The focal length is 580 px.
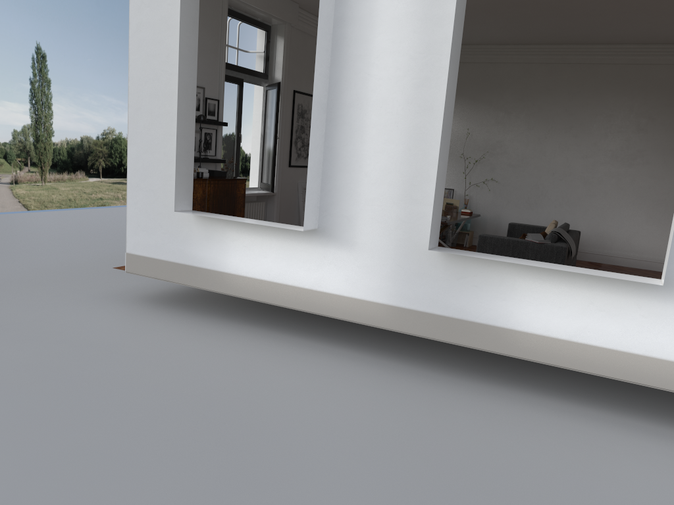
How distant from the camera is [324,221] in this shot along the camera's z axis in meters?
5.94

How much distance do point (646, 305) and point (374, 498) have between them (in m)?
2.79

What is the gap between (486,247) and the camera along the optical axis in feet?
28.1

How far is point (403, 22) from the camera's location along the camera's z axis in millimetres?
5306

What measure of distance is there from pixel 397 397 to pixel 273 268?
79.8 inches

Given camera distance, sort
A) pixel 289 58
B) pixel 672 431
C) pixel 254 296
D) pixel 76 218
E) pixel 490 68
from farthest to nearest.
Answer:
pixel 76 218 → pixel 490 68 → pixel 289 58 → pixel 254 296 → pixel 672 431

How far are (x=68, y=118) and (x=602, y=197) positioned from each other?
9762 mm

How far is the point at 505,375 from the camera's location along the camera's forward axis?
589 cm

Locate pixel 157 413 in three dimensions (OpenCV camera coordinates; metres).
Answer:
(-1.37, 1.13, 4.45)

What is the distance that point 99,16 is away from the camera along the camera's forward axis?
10.3 metres

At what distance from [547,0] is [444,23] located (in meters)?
4.02

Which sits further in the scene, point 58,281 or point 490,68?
point 490,68

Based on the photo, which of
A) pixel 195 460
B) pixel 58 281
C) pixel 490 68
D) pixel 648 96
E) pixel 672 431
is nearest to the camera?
pixel 195 460

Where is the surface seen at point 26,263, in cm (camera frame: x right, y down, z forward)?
(-478, -3, 900)

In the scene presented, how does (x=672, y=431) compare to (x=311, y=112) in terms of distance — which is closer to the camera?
(x=672, y=431)

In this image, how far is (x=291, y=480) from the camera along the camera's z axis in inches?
146

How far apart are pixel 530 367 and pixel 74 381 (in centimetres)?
444

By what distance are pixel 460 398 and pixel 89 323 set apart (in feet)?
13.3

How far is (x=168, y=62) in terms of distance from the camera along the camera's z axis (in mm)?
6541

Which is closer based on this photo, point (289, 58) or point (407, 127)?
point (407, 127)

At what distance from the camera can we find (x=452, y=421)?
4732mm

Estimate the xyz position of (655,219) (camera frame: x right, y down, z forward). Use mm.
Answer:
(5827, -840, 10663)

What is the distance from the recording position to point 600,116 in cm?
1084
